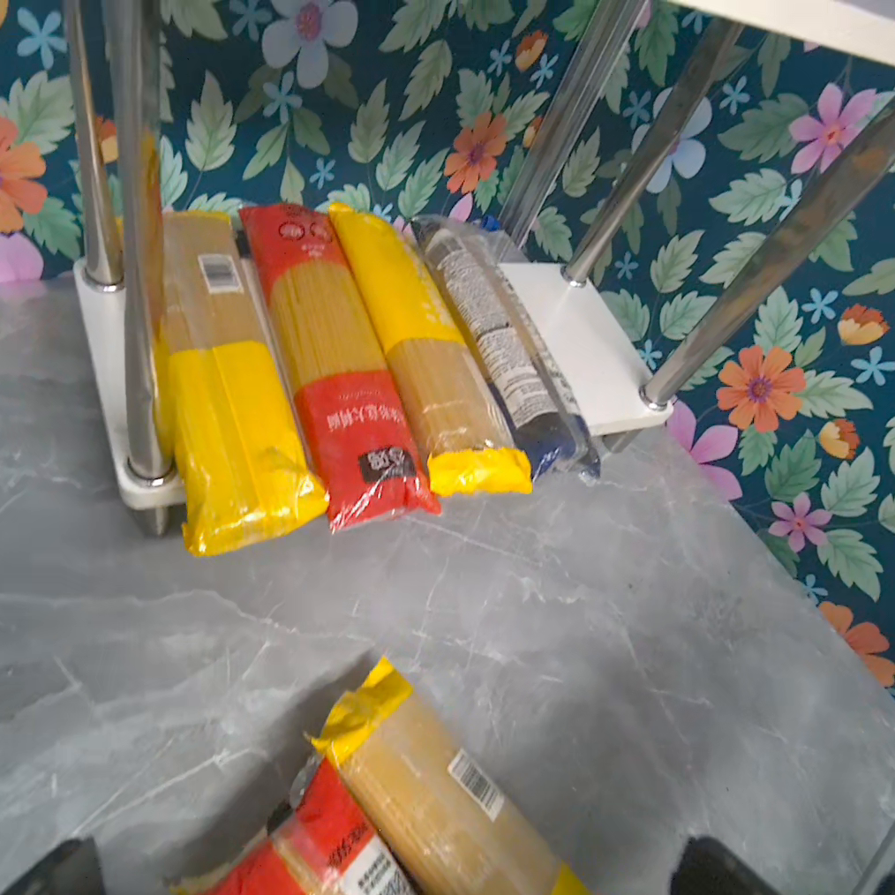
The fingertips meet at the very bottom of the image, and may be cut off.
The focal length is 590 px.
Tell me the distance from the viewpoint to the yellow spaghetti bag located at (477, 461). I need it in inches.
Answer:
16.3
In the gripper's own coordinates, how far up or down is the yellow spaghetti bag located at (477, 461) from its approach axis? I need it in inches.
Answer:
down 2.3
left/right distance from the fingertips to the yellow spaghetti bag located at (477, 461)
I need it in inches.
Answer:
right 2.1
